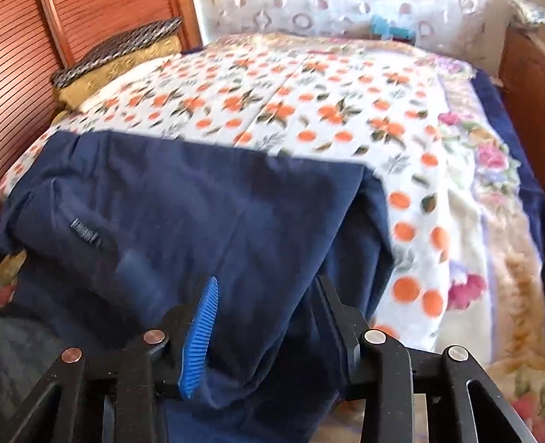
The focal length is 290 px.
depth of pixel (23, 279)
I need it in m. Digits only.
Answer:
0.262
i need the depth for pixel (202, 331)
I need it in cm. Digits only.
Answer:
8.7
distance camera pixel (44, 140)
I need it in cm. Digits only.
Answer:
42.6
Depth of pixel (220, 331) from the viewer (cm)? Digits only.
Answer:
16.8
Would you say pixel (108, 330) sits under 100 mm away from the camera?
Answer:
no
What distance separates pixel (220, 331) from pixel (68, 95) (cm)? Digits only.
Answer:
53.1
